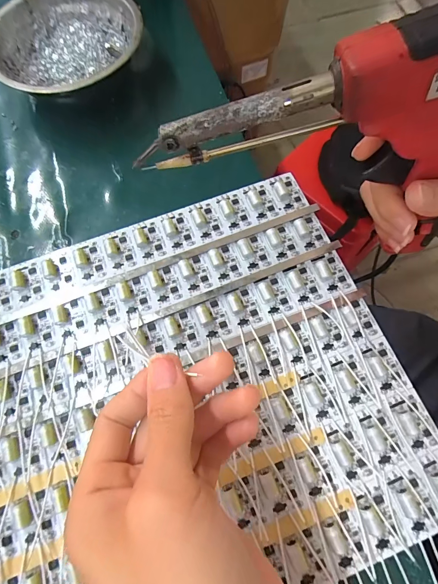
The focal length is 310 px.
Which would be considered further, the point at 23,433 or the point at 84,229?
the point at 84,229

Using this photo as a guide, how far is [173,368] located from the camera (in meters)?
0.135

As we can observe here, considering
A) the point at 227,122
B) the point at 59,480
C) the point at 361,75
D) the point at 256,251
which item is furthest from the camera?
the point at 256,251

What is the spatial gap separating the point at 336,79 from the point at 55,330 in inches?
8.34

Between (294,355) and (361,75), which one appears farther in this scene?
(294,355)

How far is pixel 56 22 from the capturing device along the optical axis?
279 mm

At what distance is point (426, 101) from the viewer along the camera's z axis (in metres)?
0.137

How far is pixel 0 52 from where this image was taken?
25.2 centimetres

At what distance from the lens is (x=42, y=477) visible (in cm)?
17.9

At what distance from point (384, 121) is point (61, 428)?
0.242 meters

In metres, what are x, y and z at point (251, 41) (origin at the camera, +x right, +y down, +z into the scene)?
(0.101, -0.781, 0.955)

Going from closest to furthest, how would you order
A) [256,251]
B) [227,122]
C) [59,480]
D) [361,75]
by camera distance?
[361,75]
[227,122]
[59,480]
[256,251]

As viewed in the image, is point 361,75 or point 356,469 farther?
point 356,469

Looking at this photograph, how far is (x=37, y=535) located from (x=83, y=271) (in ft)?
0.521

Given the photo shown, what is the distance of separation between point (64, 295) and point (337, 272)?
19.4 cm

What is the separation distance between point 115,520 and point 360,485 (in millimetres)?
144

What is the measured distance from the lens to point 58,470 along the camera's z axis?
0.591 feet

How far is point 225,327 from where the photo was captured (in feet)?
0.683

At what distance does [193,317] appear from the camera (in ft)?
0.687

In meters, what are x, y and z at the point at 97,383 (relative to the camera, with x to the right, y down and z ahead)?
(-0.078, 0.058, 0.195)

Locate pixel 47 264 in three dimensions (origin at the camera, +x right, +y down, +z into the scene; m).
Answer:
(-0.121, -0.019, 0.212)

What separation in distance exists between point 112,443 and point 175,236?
144 millimetres

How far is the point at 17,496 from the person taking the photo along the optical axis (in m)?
0.174
